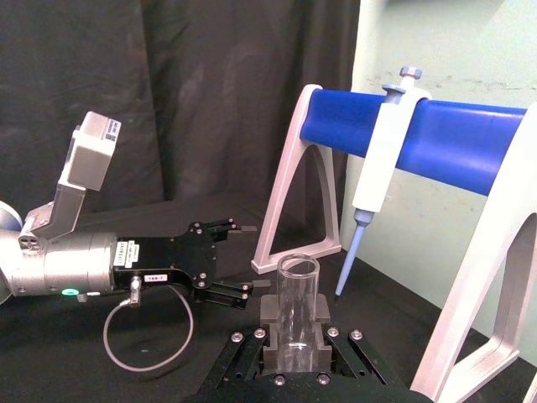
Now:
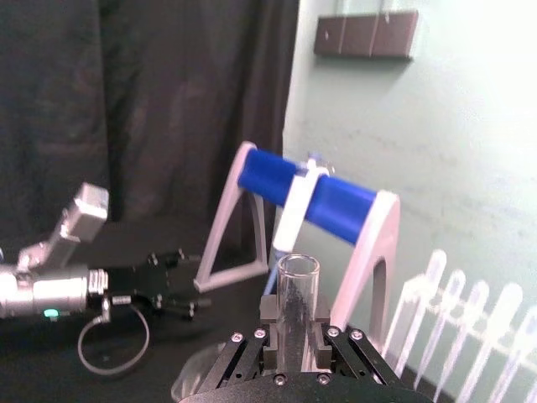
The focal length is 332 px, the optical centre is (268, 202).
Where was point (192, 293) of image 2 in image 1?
[248, 274]
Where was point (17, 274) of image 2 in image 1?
[20, 241]
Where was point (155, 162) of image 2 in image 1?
[207, 134]
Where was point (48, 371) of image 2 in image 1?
[79, 363]
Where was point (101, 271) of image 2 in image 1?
[131, 242]
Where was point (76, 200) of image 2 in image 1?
[74, 131]
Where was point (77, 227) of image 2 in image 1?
[77, 170]
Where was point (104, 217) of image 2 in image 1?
[111, 154]
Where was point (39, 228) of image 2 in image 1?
[91, 209]
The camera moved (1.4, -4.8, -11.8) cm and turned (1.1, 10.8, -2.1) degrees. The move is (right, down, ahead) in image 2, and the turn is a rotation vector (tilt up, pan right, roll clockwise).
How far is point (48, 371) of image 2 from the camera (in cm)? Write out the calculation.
Same point in image 1: (79, 363)
Lens distortion: small
Without the rotation = (79, 363) rotated by (-1.1, -10.8, 2.1) degrees = (-25, 386)
Disparity in x = -25 - 48 = -73 px
Pixels from centre = -25 - 268 = -293 px
Depth = (focal length * move right - pixels from centre * move ahead) / disparity = (332 * 1.4 - (-293) * (-11.8)) / (-73) = (464.8 - 3457.4) / (-73) = -2992.6 / (-73) = 41.0 cm
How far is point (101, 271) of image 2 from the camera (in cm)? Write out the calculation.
Same point in image 1: (131, 242)
Lens distortion: small
Without the rotation = (131, 242) rotated by (-1.1, -10.8, 2.1) degrees = (48, 246)
Disparity in x = 48 - 101 = -53 px
Pixels from centre = 48 - 268 = -220 px
Depth = (focal length * move right - pixels from centre * move ahead) / disparity = (332 * 1.4 - (-220) * (-11.8)) / (-53) = (464.8 - 2596) / (-53) = -2131.2 / (-53) = 40.2 cm
